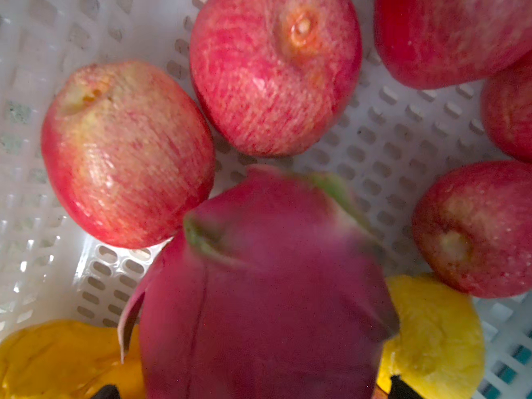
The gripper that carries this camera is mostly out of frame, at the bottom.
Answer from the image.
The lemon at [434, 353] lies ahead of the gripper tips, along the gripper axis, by 0.015 m.
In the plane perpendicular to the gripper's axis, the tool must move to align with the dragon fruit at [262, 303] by 0.004 m right and 0.043 m up.
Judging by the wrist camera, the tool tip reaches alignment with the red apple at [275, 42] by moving up.
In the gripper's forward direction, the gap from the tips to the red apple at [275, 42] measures 0.033 m.
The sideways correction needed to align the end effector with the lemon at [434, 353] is 0.075 m right.
